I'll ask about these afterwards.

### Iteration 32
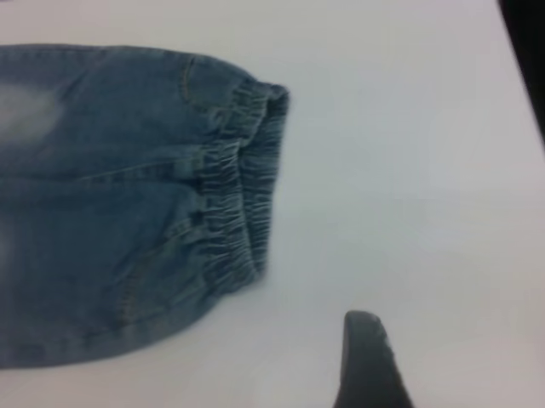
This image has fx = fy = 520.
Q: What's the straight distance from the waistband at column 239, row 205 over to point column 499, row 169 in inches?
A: 9.3 inches
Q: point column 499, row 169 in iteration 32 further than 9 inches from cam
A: Yes

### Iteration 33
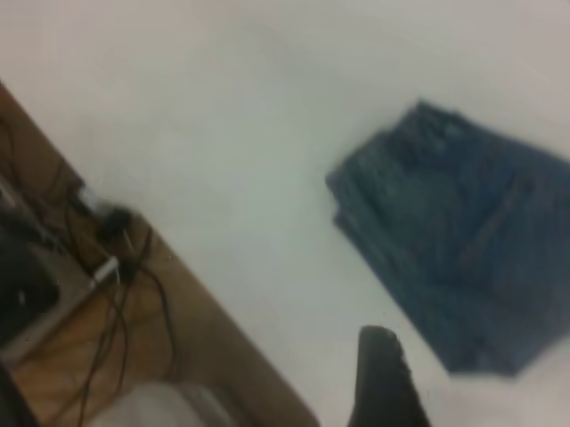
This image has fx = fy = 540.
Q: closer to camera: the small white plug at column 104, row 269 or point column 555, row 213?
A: Point column 555, row 213
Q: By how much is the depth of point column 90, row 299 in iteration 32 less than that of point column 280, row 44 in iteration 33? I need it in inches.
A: 8.6 inches
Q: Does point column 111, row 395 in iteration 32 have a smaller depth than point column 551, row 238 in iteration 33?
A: Yes
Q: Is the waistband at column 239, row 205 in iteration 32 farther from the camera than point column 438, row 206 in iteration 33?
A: No
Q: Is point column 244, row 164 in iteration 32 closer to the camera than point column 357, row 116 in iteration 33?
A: Yes
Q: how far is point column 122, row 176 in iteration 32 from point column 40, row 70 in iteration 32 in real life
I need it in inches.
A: 7.2 inches
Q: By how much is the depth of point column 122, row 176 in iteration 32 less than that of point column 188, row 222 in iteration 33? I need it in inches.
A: 4.5 inches
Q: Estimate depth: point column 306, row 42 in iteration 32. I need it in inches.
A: 22.6 inches
